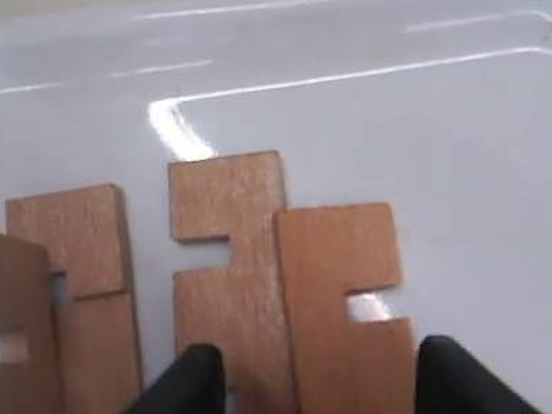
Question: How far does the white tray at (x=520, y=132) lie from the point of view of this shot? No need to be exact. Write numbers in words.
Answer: sixteen centimetres

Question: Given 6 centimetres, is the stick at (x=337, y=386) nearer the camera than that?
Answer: no

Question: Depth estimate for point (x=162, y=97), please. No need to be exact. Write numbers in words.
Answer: seventeen centimetres

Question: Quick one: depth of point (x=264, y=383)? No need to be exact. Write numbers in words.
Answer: fifteen centimetres

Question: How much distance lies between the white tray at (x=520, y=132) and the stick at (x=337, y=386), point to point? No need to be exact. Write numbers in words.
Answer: seven centimetres

